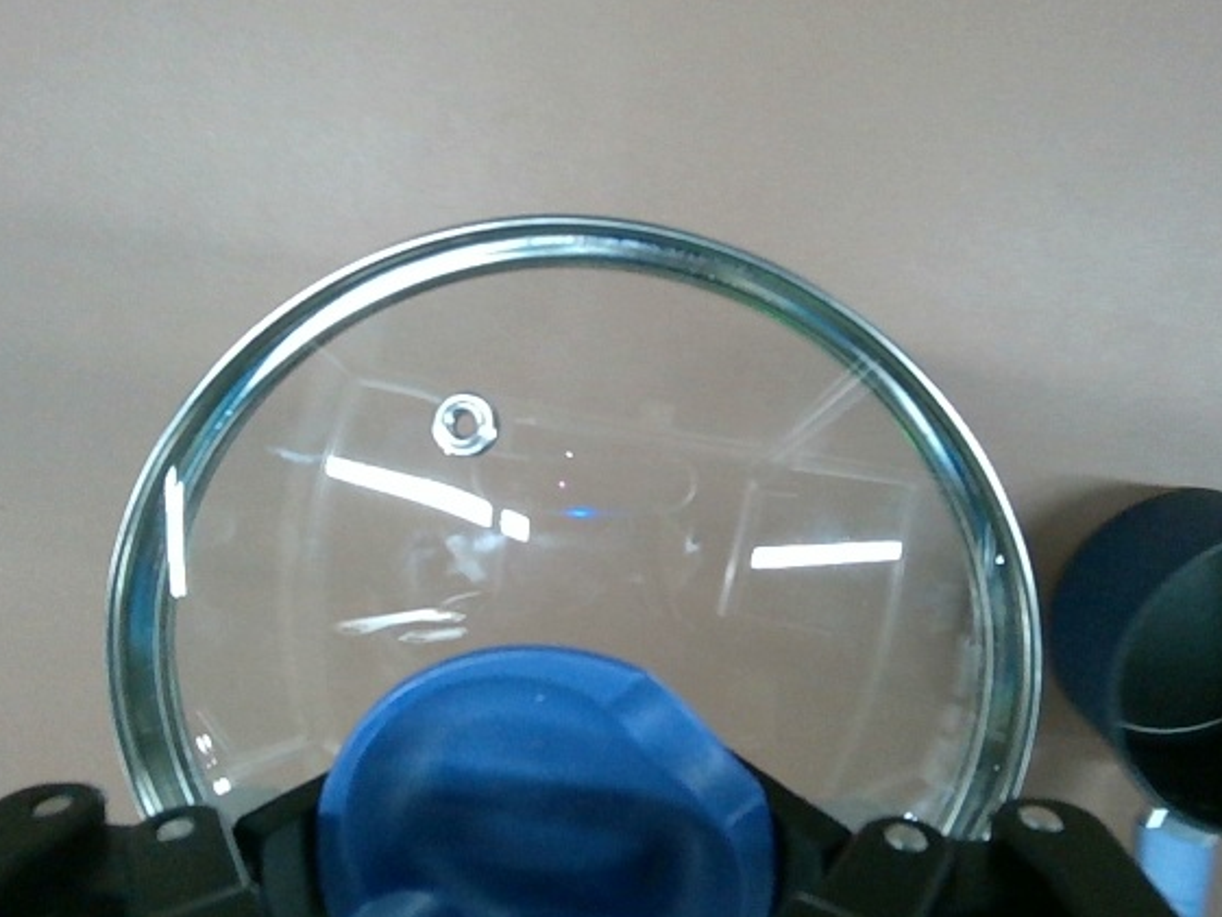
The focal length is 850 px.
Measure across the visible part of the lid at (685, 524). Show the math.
Actual span ~ 17.1 cm
Endpoints: (130, 508), (1018, 534)
Apparent span = sqrt((1018 - 130)**2 + (534 - 508)**2) = 888 px
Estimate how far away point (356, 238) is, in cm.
46.4
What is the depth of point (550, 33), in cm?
44.1
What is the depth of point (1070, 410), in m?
0.47
